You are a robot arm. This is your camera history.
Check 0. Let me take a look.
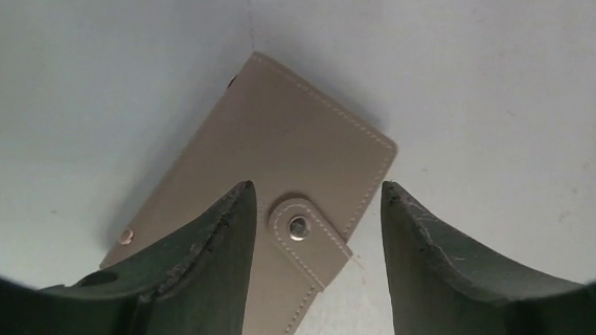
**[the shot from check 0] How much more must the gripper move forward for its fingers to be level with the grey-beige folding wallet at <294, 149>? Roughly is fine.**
About 3 cm.

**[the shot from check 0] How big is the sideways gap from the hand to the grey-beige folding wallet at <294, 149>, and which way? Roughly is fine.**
Left 1 cm.

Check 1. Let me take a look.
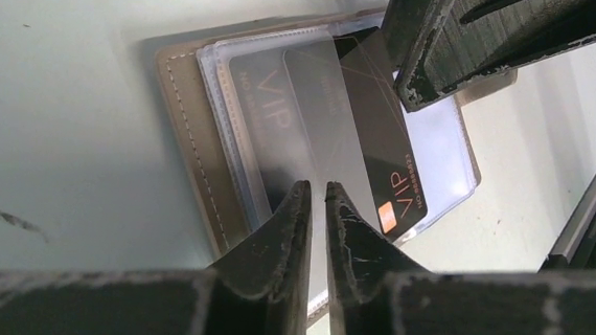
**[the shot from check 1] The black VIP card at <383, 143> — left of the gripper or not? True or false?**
False.

